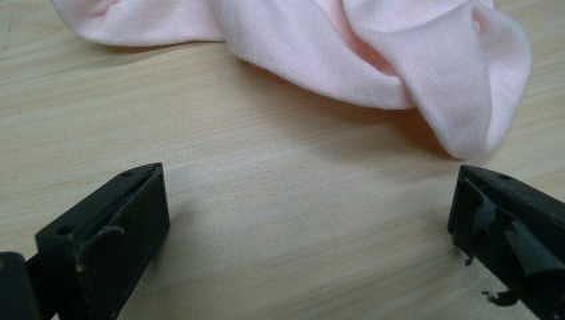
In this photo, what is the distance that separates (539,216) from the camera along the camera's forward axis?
60 mm

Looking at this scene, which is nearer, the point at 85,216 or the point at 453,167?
the point at 85,216

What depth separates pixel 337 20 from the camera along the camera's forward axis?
0.124 meters

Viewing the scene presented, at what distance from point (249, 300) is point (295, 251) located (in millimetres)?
20

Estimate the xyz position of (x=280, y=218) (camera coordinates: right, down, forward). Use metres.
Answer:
(-0.001, 0.020, 0.098)

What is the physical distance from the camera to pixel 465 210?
7.9 cm

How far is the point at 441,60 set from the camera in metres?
0.091

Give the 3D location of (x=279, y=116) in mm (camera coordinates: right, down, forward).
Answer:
(-1, -18, 117)

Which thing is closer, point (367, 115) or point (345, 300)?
point (345, 300)

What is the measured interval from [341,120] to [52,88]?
0.124m

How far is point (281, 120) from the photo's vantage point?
11.6cm

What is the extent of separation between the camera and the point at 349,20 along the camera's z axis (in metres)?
0.116

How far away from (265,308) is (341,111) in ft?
0.254

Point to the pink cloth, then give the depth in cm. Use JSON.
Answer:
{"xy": [373, 54], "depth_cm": 10.4}

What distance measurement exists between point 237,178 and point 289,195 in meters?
0.020

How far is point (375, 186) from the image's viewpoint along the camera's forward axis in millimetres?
103

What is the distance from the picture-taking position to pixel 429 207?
99mm

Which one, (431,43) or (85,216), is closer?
(85,216)
